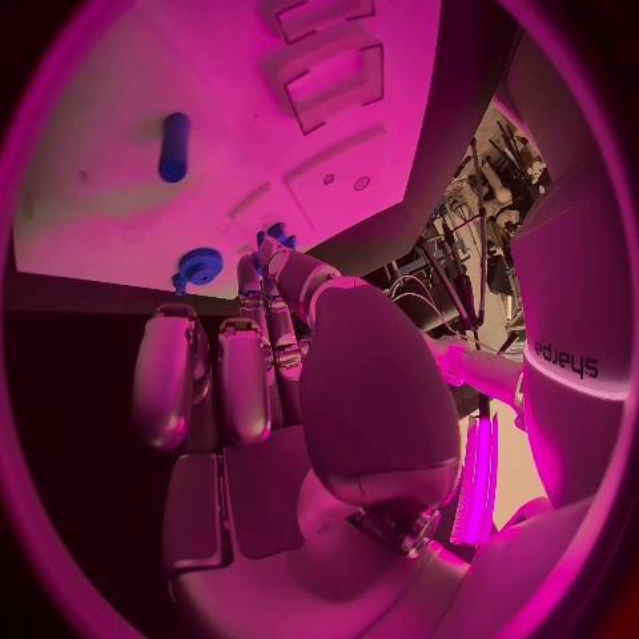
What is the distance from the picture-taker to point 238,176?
136mm

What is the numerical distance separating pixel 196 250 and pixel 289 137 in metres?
0.15

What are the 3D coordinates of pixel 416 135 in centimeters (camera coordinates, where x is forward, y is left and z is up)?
(14.8, -11.6, 16.9)

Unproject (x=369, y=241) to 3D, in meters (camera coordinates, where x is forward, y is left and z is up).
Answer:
(0.402, -0.129, 0.145)

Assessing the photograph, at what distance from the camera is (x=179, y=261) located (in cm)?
19.0

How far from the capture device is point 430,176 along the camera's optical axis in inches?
9.05

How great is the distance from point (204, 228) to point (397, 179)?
259 mm

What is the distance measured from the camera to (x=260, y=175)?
0.15m

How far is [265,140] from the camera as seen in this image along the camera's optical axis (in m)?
0.12

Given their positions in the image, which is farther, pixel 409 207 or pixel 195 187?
pixel 409 207

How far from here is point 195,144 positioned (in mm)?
91

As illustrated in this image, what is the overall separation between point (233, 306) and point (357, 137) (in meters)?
0.41

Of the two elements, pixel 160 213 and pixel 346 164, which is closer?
pixel 160 213

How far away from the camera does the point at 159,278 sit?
19.2cm

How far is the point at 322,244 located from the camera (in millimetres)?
329

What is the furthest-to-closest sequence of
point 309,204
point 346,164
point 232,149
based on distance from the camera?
1. point 309,204
2. point 346,164
3. point 232,149

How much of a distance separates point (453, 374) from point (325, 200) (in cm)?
43.6

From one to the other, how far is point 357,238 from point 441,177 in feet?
0.65

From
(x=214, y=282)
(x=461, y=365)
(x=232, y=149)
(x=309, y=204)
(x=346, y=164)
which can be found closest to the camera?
(x=232, y=149)

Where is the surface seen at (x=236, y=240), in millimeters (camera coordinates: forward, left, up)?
(217, 103, 82)

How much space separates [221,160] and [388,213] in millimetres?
293

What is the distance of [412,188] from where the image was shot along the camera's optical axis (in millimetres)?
250

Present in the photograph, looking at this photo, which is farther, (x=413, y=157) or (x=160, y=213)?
(x=413, y=157)
